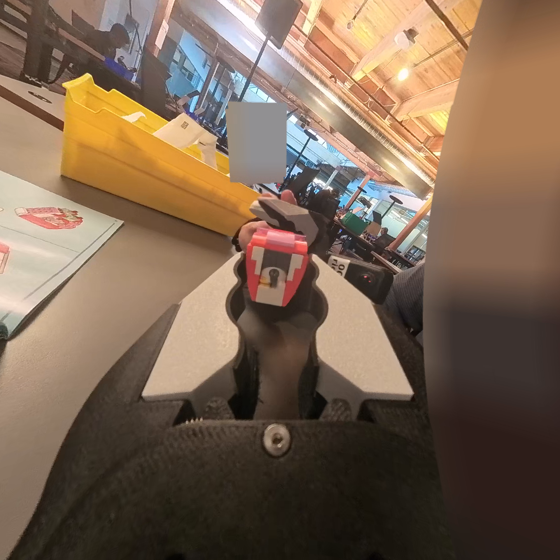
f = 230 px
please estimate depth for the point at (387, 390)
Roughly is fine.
Around 6 centimetres.
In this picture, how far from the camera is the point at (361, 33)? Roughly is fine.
Around 411 centimetres.
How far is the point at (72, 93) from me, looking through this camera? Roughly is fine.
Around 27 centimetres.
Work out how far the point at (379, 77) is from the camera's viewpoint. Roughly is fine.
Around 475 centimetres.
